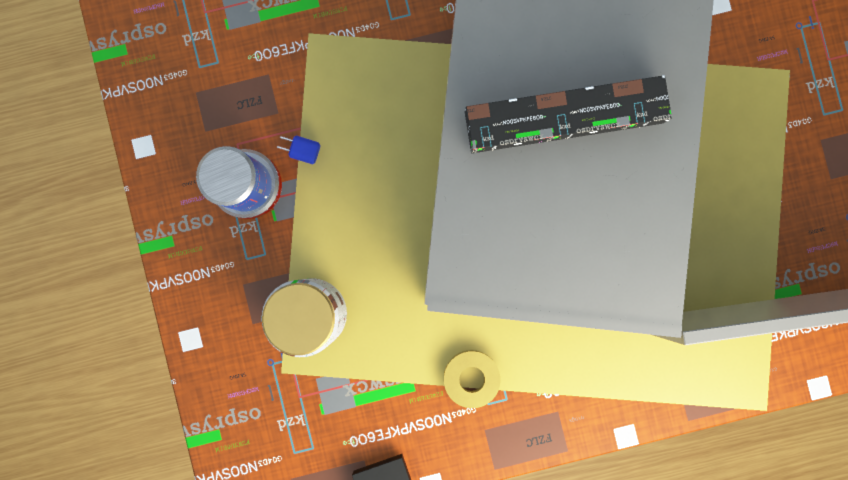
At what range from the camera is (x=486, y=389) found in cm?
121.4

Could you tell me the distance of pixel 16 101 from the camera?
7.196 ft

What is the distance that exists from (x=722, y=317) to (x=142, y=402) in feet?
4.833

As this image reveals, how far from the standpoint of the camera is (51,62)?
2196 mm

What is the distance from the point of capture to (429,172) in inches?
48.82

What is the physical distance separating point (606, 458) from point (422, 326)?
1088mm

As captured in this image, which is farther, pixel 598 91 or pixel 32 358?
pixel 32 358

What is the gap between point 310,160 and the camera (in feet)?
3.997

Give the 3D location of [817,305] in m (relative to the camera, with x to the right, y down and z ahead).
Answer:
(0.430, 0.072, 1.073)

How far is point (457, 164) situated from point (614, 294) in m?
0.207

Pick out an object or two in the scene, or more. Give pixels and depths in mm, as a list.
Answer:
- can [233,179]: 1084 mm

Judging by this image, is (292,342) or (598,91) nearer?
(598,91)

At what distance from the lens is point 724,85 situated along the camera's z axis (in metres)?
1.243

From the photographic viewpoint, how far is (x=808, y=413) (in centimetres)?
217.5

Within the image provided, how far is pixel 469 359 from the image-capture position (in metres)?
1.215

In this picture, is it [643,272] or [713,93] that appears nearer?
[643,272]

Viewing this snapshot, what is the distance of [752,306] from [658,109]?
1.102ft

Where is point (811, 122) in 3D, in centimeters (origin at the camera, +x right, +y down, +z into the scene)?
(49.0, -14.9, 124.3)
